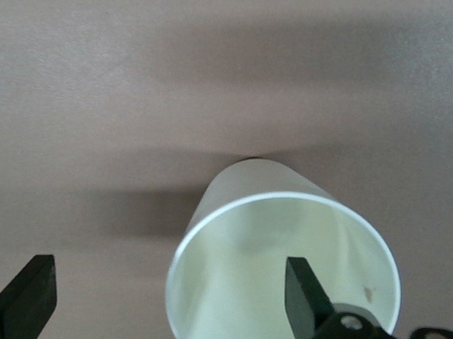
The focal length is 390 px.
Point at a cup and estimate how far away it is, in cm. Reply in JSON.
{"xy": [259, 216], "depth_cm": 20.6}
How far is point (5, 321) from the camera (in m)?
0.115
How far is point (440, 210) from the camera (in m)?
0.207
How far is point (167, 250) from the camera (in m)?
0.217
